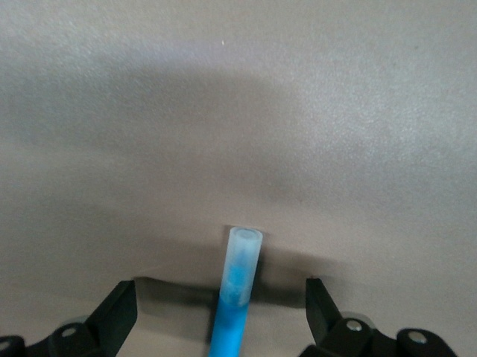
the blue marker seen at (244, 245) distance from fingertips: 43 mm
